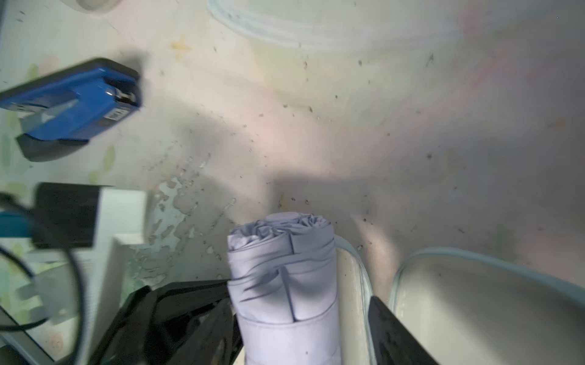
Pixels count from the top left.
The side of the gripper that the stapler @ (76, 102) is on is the left.
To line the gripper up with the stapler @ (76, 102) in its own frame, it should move 21.6 centimeters left and 7.0 centimeters up.
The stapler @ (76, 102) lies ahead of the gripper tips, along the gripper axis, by 15.1 centimeters.
